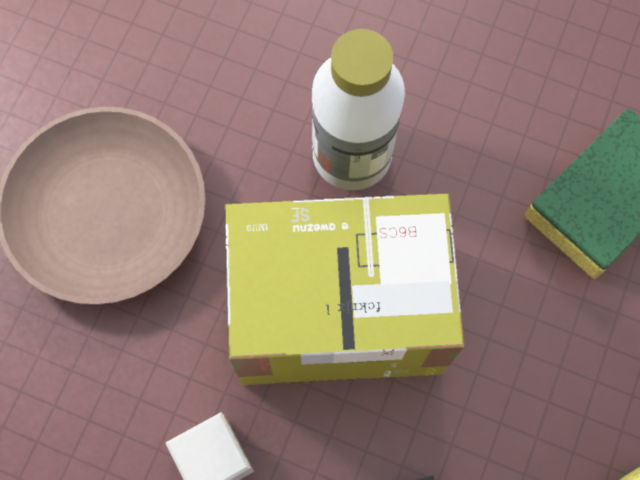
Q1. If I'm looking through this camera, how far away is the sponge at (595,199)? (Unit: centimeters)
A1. 53.6

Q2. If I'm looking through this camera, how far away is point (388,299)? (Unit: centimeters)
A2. 45.9

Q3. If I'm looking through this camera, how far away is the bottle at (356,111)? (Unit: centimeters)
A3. 47.3

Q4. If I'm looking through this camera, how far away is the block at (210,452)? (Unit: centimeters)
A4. 48.7

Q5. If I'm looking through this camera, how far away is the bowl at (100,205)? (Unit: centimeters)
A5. 55.6

